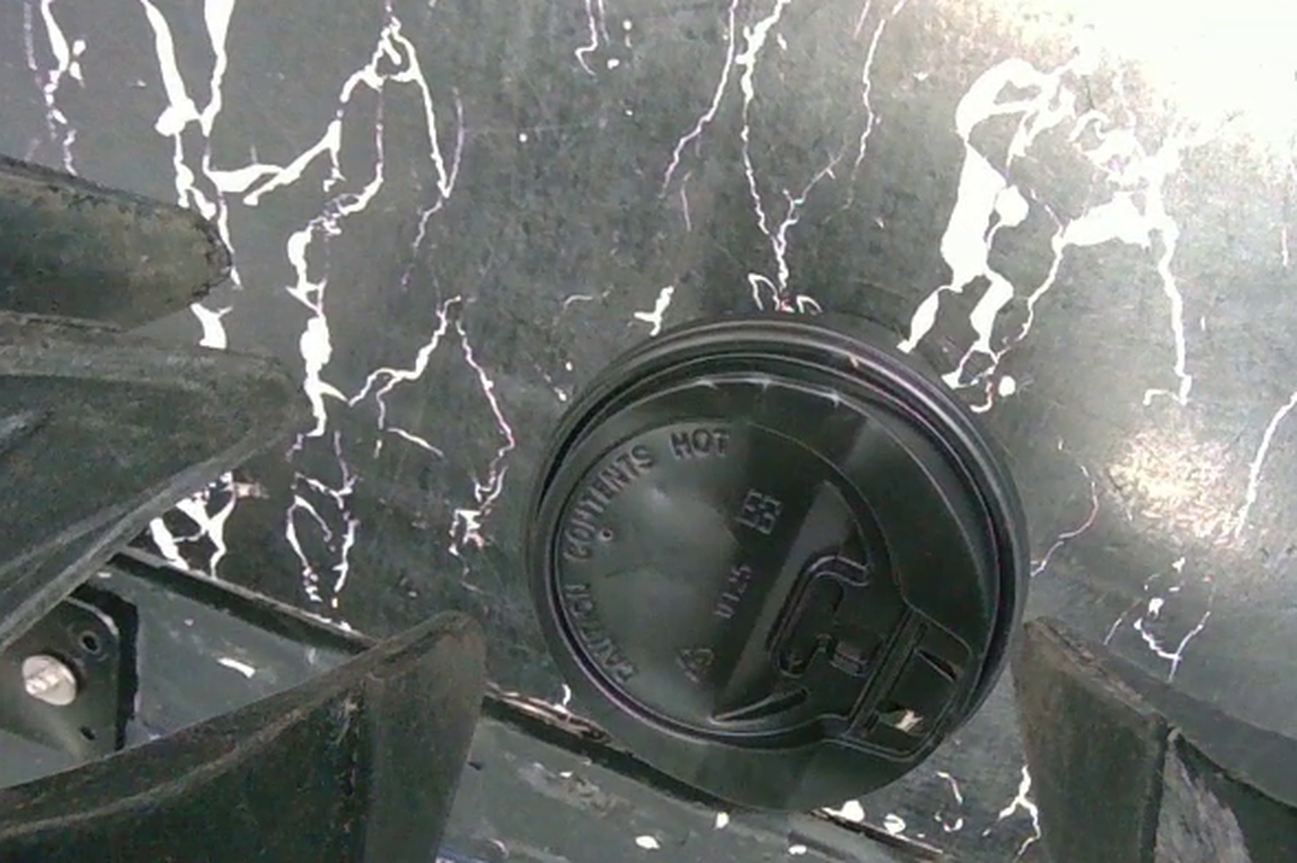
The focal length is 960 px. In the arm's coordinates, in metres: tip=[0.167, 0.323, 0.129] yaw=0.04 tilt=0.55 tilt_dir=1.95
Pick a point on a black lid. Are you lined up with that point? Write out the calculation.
Black lid: at (780, 577)
Spot straight below the gripper: (759, 601)
Error right in the picture ≈ 0.003 m
Error up in the picture ≈ 0.005 m
Picture right, in the arm's axes = (cos(yaw), sin(yaw)) = (cos(0.04), sin(0.04)) = (0.999, 0.040)
Picture up, in the arm's axes = (-sin(yaw), cos(yaw)) = (-0.040, 0.999)
Move = error right × picture right + error up × picture up = 0.003 × (0.999, 0.040) + 0.005 × (-0.040, 0.999) = (0.003, 0.005) m
New position = tip + move = (0.167, 0.323) + (0.003, 0.005) = (0.170, 0.328) m
Distance to move = √(0.003² + 0.005²) = 0.006 m
Lined up (within 0.02 m)? 0.006 < 0.02, so yes
